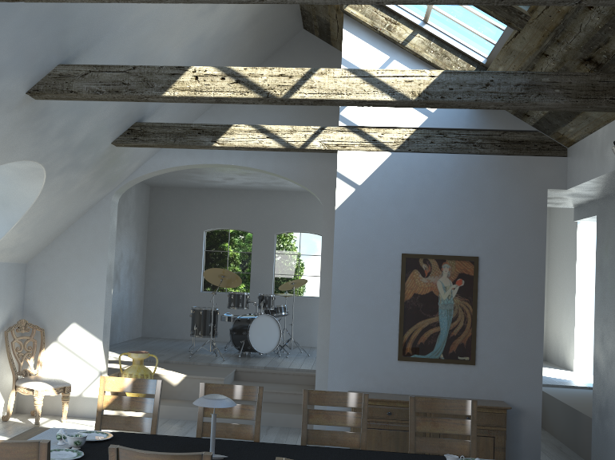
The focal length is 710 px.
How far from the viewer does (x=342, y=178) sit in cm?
710

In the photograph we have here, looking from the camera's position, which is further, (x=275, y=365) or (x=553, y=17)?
(x=275, y=365)

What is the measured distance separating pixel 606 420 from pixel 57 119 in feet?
19.5

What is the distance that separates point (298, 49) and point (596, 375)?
194 inches

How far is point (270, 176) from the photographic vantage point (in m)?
11.7

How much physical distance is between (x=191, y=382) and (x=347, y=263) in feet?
10.5

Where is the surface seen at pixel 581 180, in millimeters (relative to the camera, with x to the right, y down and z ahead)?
(2475, -448, 6566)

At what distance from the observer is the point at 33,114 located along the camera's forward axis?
565 centimetres

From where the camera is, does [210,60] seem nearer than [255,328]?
Yes

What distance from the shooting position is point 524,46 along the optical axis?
5538 mm

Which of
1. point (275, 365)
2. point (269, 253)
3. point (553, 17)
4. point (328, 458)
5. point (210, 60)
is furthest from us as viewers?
point (269, 253)

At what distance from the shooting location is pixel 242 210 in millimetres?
13632

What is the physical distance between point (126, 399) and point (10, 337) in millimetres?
3753

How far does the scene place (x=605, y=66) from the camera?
5085 millimetres

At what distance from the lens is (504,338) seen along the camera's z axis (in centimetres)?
690

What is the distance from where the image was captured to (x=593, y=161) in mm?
6273

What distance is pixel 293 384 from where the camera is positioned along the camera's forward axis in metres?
9.79

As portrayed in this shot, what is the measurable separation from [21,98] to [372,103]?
2.66 m

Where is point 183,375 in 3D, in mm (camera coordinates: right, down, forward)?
(-1599, 1872, 9029)

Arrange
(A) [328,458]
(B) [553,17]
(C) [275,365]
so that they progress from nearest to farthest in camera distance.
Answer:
(A) [328,458]
(B) [553,17]
(C) [275,365]

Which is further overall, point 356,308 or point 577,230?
point 577,230

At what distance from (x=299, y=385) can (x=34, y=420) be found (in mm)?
3505

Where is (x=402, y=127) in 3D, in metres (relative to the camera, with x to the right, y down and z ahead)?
(0.94, -1.02, 7.15)
